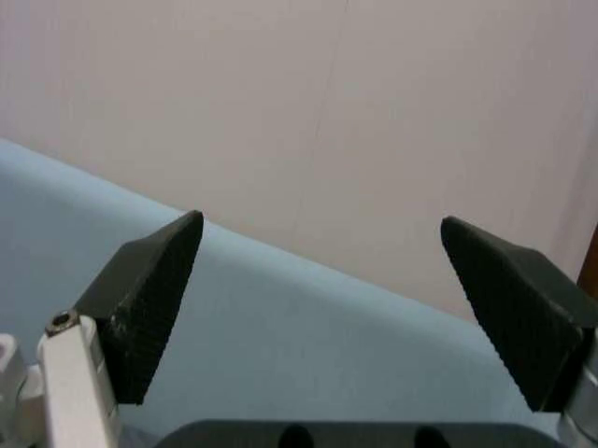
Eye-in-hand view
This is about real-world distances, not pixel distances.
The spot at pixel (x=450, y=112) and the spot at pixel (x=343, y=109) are 16.7 cm apart.
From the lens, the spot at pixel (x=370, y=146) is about 46.7 cm away.
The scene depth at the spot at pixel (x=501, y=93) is 46.5 cm.
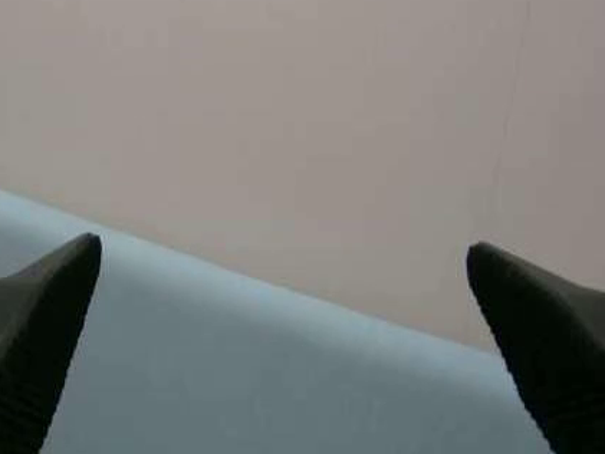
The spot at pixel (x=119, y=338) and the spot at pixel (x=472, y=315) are 58.8 cm apart.
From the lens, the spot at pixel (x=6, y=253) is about 45.2 cm away.
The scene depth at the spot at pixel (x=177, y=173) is 86.3 cm.
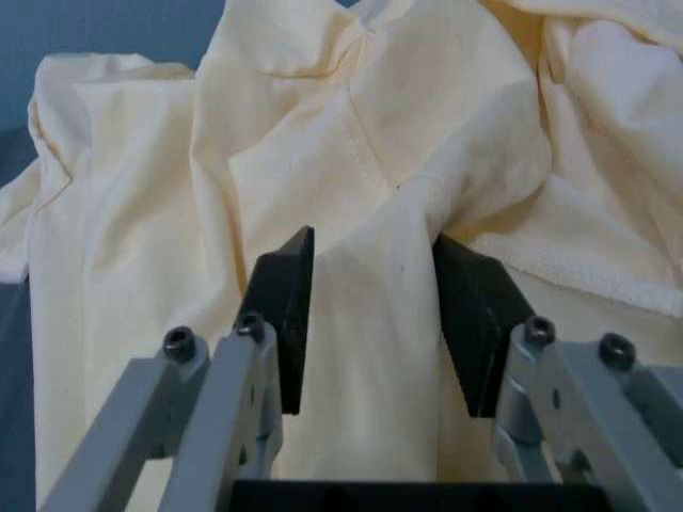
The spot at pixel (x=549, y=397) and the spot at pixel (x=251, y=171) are 14.6 cm apart.
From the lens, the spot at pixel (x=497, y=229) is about 14.7 cm away.
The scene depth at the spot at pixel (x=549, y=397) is 7.4 cm.
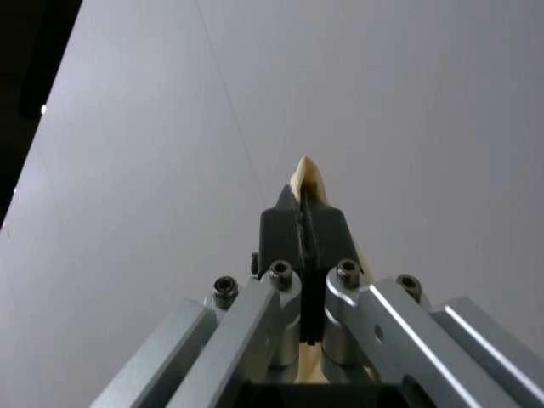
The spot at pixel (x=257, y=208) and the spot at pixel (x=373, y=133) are 27.6 cm apart.
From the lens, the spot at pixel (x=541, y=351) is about 37.5 cm away.
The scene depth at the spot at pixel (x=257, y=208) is 62.7 cm.
